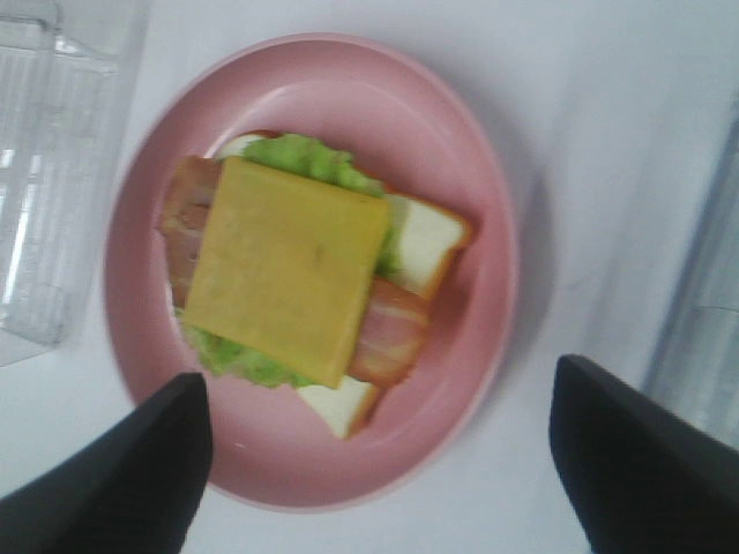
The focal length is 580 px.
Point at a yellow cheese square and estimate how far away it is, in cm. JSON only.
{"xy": [291, 247], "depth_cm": 23.9}
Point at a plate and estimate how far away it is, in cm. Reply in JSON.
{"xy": [342, 89], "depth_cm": 26.6}
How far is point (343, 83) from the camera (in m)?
0.264
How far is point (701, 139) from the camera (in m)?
0.223
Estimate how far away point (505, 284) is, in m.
0.225
